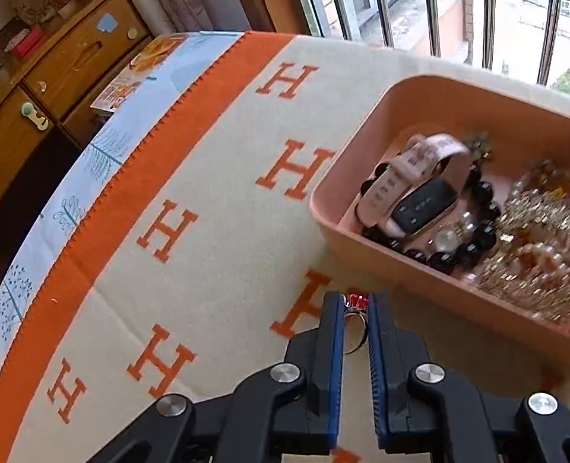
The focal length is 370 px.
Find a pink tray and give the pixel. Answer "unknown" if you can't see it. (345,158)
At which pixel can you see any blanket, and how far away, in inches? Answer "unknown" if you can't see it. (184,187), 11.9 inches
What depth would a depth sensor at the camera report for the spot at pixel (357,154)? 8.4 inches
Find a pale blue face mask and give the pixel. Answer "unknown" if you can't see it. unknown
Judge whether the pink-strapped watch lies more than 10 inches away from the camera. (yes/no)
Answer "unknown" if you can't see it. no
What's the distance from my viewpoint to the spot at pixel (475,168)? 7.9 inches
